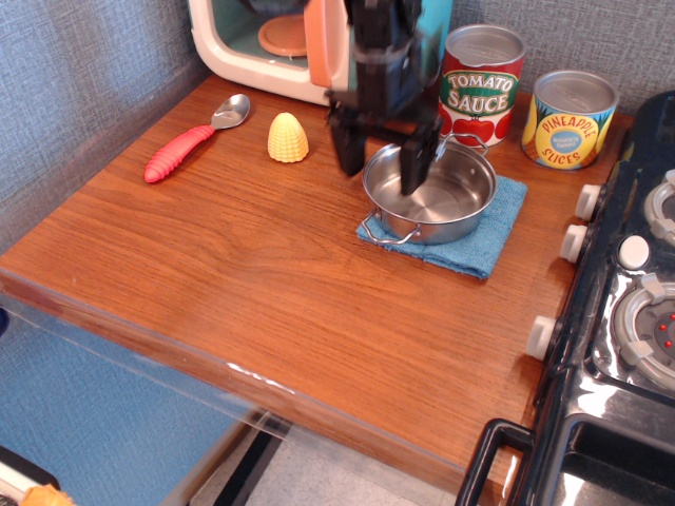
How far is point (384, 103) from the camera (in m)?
0.457
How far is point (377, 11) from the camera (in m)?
0.420
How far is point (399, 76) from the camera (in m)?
0.454
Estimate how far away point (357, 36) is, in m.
0.436
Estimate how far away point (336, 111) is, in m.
0.498
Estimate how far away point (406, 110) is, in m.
0.465
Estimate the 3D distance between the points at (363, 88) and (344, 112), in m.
0.037
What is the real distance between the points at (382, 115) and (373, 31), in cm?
6.1
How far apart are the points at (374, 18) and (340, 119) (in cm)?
9.0
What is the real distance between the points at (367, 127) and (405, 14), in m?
0.094
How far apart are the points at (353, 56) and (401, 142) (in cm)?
7.0
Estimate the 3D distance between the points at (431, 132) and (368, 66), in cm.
6.4
